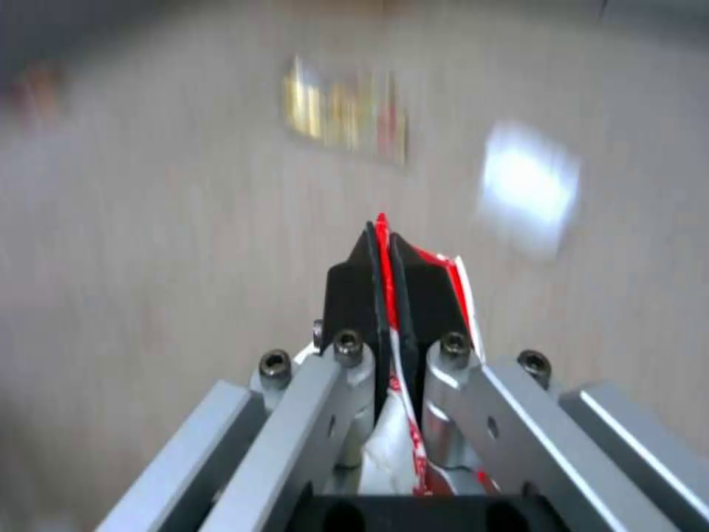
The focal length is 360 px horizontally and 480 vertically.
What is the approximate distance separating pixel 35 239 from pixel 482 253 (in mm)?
453

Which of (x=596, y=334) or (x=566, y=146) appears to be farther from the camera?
(x=566, y=146)

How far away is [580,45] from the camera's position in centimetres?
72.3

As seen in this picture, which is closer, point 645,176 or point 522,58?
point 645,176

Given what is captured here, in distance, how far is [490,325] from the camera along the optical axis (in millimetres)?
298

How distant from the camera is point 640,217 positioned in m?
0.395

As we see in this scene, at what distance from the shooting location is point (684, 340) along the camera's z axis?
0.300 metres

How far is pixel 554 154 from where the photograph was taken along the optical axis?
46.4 centimetres

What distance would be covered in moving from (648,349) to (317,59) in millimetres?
538

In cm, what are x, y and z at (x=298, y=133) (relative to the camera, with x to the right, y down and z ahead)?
(-7.2, -12.7, 46.4)

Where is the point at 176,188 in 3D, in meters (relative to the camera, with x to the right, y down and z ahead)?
(-0.200, -0.065, 0.405)

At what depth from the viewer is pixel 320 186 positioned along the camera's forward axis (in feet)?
1.312

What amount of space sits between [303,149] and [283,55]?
246mm

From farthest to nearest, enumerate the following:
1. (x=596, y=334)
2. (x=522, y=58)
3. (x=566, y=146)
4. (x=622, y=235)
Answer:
(x=522, y=58) → (x=566, y=146) → (x=622, y=235) → (x=596, y=334)

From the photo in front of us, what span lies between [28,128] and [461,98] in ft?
1.950

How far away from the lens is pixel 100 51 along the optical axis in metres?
0.605

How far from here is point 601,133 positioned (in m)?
0.507

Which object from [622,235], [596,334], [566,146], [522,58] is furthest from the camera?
[522,58]

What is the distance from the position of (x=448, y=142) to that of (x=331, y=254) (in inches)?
8.71

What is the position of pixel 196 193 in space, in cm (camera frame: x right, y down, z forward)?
(-17.6, -5.9, 40.1)

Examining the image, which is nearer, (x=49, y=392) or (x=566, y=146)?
(x=49, y=392)

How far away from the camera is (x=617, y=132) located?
510mm

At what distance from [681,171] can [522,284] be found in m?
0.315
